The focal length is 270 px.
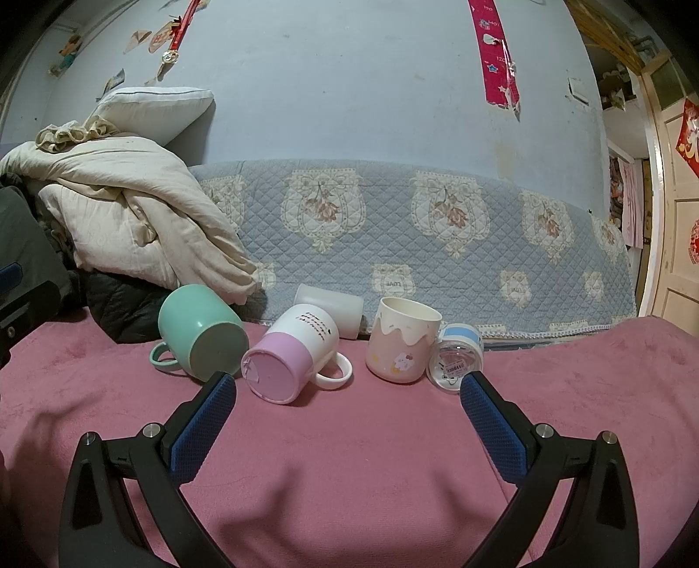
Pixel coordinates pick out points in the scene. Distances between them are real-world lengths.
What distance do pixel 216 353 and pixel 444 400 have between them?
0.266m

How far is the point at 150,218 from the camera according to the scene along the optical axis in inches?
12.81

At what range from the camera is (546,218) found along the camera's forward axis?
21.27 inches

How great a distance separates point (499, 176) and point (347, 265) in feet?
1.645

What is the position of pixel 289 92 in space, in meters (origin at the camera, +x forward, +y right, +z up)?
(0.600, -0.171, 0.583)

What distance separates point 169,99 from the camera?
431mm

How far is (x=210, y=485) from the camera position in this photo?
134 millimetres

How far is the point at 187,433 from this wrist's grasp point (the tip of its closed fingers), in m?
0.083

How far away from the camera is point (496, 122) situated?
0.571 m

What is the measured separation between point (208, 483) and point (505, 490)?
8.96 inches

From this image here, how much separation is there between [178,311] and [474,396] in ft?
0.904

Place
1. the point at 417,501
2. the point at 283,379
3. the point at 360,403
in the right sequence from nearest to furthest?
the point at 417,501, the point at 283,379, the point at 360,403

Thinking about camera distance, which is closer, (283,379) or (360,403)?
(283,379)

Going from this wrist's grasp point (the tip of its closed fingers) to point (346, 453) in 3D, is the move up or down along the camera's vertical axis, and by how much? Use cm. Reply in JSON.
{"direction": "down", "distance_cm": 9.6}

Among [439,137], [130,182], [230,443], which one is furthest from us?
[439,137]

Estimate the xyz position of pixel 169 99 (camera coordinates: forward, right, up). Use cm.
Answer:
(43.1, -46.1, 50.1)

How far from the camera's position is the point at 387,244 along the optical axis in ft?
1.856

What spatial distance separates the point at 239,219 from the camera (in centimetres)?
59.3

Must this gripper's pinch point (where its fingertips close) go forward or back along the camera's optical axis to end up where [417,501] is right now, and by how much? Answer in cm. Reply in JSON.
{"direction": "forward", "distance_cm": 1.9}

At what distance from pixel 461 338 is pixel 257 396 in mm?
259

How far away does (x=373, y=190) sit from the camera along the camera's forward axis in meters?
0.570

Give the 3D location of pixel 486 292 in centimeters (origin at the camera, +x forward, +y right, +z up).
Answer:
(53.4, 30.1, 0.6)

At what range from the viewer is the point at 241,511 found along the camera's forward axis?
12.2cm

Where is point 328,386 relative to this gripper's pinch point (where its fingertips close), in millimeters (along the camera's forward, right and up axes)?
(152, -24, -64)

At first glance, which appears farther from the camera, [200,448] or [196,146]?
[196,146]

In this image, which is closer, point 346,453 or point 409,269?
point 346,453

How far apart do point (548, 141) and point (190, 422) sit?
979mm
